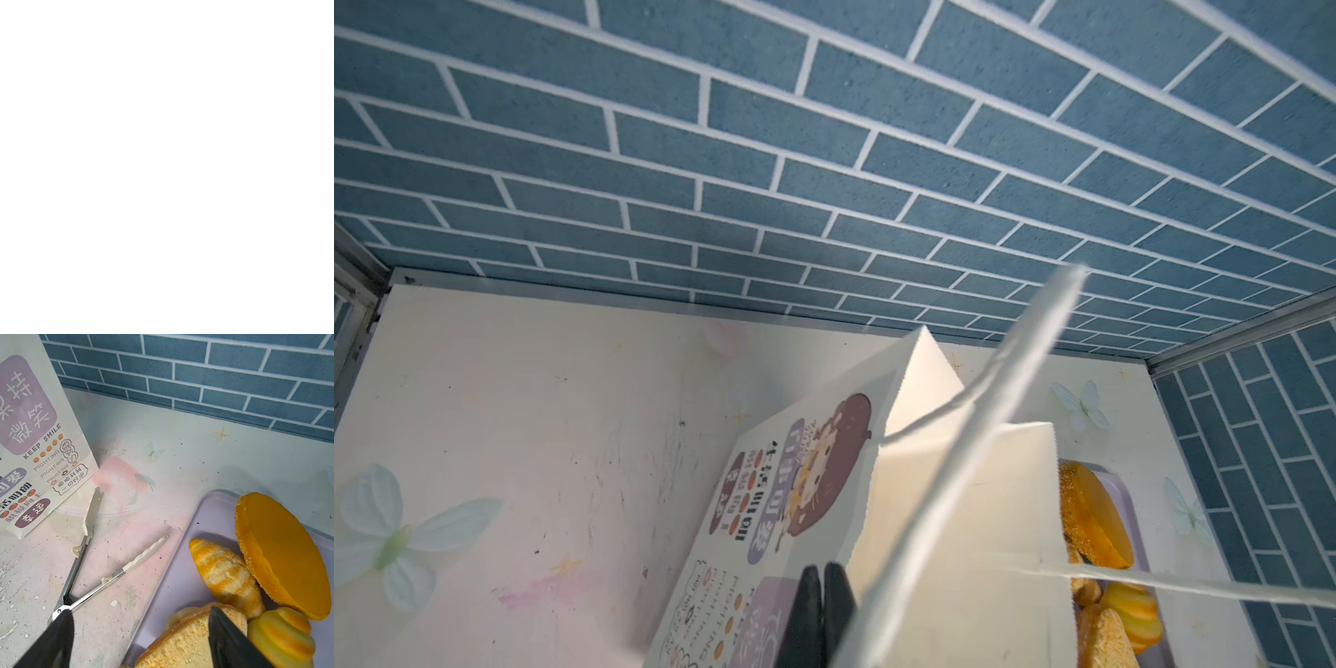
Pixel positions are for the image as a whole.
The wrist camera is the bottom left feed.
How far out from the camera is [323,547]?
13.91 inches

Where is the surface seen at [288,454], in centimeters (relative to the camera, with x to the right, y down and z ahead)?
(22.8, -8.4, 41.8)

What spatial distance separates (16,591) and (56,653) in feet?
1.193

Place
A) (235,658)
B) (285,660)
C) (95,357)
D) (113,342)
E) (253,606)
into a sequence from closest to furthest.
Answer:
(235,658) < (285,660) < (253,606) < (113,342) < (95,357)

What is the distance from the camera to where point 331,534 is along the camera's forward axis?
0.362 meters

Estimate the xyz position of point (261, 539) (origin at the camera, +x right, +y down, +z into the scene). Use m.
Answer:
(0.120, 0.047, 0.275)

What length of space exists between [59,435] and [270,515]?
1.052ft

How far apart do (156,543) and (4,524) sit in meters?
0.265

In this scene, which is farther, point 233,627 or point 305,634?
point 305,634

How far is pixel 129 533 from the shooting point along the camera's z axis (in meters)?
0.361

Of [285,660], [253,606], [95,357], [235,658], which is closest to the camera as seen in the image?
[235,658]

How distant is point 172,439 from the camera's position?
0.439 meters

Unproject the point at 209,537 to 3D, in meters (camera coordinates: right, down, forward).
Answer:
(0.073, 0.061, 0.357)

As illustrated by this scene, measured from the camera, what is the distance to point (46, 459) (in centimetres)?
28.4

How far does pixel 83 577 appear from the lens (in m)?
0.331

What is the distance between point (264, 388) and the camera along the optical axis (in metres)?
0.393

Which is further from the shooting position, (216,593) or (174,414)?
(174,414)

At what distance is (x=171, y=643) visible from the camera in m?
0.236

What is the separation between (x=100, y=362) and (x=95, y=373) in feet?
0.120

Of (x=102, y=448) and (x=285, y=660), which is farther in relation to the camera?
(x=102, y=448)

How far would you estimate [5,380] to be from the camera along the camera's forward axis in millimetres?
183

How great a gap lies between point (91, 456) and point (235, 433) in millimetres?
303

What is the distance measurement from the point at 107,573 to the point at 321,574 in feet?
1.047
